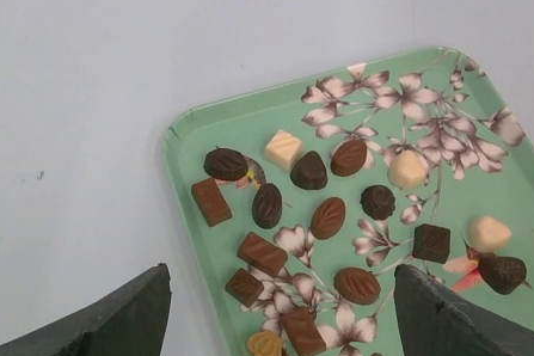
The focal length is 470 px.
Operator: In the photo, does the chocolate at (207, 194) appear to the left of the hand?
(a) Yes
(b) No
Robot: (a)
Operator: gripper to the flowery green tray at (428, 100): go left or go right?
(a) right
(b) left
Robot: (a)
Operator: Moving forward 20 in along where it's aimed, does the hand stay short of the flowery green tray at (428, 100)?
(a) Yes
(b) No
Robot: (b)
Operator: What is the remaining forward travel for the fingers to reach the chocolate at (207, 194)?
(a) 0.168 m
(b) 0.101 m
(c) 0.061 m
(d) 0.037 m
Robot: (a)
